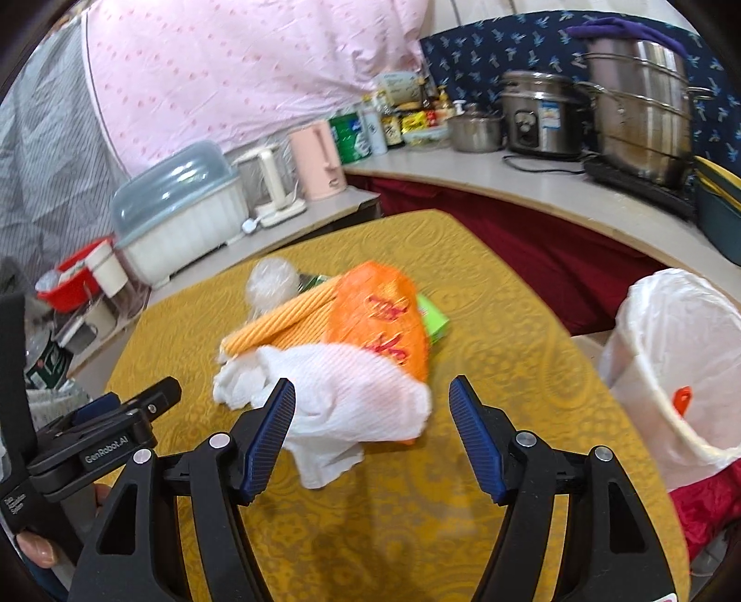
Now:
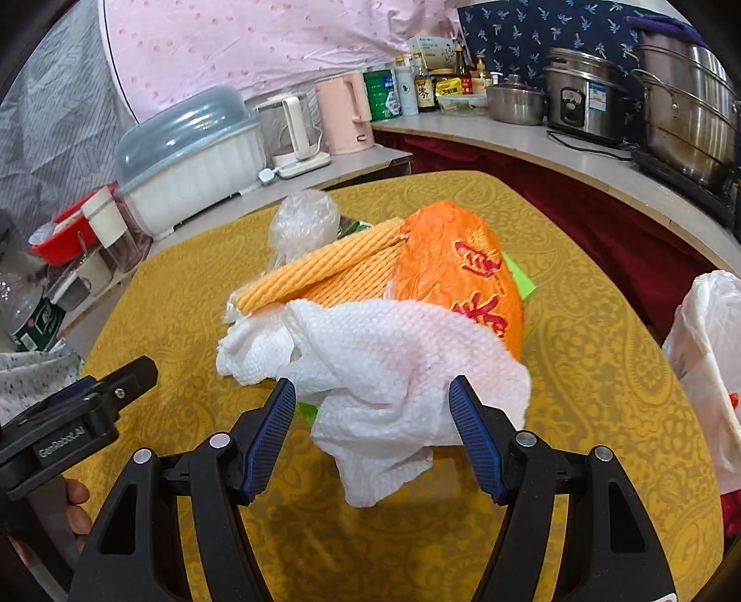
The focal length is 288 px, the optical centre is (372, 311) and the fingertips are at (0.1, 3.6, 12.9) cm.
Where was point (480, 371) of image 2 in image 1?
[383, 389]
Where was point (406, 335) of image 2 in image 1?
[330, 367]
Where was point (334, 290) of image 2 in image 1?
[294, 335]
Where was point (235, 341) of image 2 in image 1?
[226, 376]
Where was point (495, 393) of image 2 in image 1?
[395, 405]
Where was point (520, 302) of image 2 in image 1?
[425, 336]
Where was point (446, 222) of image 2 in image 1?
[363, 282]
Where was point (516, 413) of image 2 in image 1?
[418, 420]
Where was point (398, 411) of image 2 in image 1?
[325, 417]
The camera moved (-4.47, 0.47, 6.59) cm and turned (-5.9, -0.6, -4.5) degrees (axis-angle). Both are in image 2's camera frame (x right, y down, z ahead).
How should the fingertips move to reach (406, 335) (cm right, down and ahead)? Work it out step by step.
Match in image 1: (330, 367)
Lens distortion: small
Without the rotation = (330, 367) rotated by (5.9, 0.6, 4.5) degrees = (331, 333)
Disparity in x = 331 − 406 = -75 px
Pixels from centre = 331 − 372 = -41 px
Depth = (focal length × move right − pixels from centre × move ahead) / disparity = (288 × (-4.47) − (-41) × 6.59) / (-75) = (-1287.36 − (-270.19)) / (-75) = -1017.17 / (-75) = 13.6 cm
Right of the camera = (x − centre x) × depth / focal length = (406 − 372) × 13.6 / 288 = 1.6 cm
Down from the camera = (y − centre y) × depth / focal length = (335 − 311) × 13.6 / 288 = 1.1 cm
Offset = (right, down, depth) − fingertips = (1.6, 1.1, 13.6) − (0.1, 3.6, 12.9) = (1.5, -2.5, 0.7) cm
Between the fingers? no
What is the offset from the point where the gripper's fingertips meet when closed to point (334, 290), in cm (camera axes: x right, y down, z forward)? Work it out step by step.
Match in image 1: (294, 335)
Lens distortion: too large to triangulate
Depth ≈ 19.8 cm
Right of the camera = (x − centre x) × depth / focal length = (334 − 372) × 19.8 / 288 = -2.6 cm
Down from the camera = (y − centre y) × depth / focal length = (290 − 311) × 19.8 / 288 = -1.4 cm
Offset = (right, down, depth) − fingertips = (-2.6, -1.4, 19.8) − (0.1, 3.6, 12.9) = (-2.7, -5.0, 6.9) cm
Between the fingers? no
